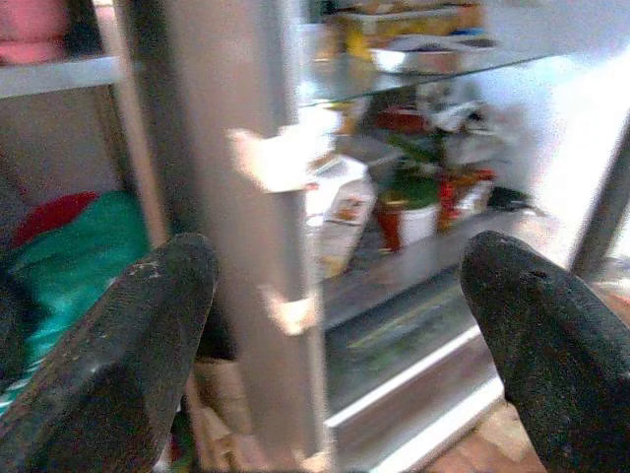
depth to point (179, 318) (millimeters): 75
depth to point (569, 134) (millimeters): 622
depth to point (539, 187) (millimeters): 684
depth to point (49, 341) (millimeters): 470
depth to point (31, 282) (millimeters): 498
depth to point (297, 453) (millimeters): 519
